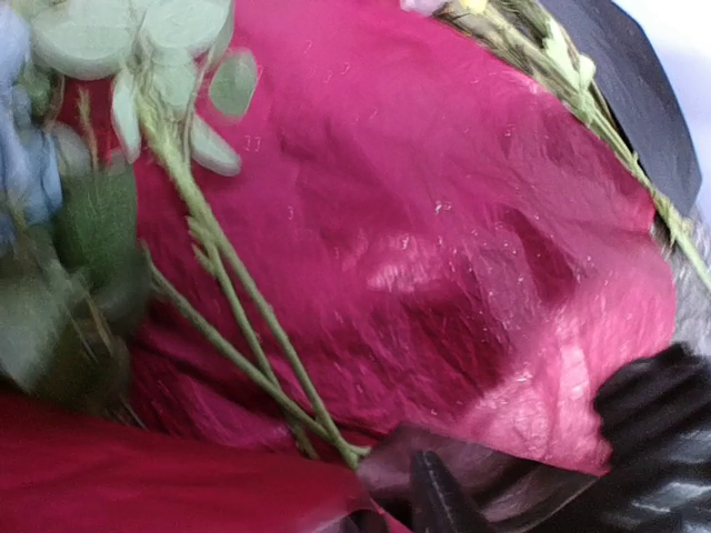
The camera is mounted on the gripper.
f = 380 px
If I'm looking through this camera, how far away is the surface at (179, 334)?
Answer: 16.1 centimeters
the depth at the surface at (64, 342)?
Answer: 11.1 centimeters
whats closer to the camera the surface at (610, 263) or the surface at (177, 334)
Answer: the surface at (177, 334)
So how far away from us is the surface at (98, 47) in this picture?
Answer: 11.3 centimeters
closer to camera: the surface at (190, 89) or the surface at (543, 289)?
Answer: the surface at (190, 89)
